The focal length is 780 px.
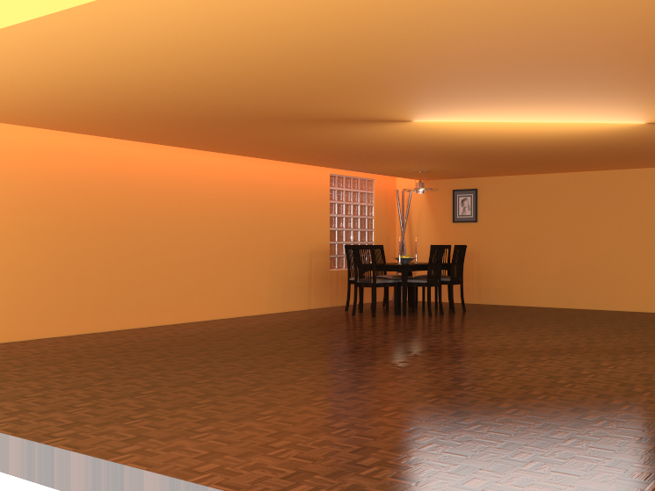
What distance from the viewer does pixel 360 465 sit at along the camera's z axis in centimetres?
283

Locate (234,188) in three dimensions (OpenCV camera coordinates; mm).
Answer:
(-1023, -627, 8525)

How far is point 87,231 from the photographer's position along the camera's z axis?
694 centimetres

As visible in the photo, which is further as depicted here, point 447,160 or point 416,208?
point 416,208

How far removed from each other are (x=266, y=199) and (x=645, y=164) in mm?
4333

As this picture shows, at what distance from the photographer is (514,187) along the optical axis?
10332 mm

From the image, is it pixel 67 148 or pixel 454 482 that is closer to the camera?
pixel 454 482

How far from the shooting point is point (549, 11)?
122 inches

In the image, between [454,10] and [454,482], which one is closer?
[454,482]

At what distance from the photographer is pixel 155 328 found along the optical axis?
7425 millimetres

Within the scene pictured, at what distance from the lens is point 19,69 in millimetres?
4029

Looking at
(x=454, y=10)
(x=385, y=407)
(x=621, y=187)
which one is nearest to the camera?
(x=454, y=10)

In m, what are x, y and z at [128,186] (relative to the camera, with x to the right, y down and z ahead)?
(-1.88, -0.56, 7.32)

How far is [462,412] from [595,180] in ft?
22.2

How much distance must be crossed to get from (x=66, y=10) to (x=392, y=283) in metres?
6.25

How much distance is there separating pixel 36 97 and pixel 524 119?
3382 mm

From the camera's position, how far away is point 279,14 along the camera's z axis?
3.09 metres

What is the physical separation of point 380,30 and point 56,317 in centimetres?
448

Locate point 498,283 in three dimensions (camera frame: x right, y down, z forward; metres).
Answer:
(2.27, 0.50, 10.46)

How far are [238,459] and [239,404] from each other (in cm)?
101

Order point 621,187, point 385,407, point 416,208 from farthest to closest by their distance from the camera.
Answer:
1. point 416,208
2. point 621,187
3. point 385,407

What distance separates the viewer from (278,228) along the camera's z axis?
9.15 meters

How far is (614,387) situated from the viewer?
14.5ft
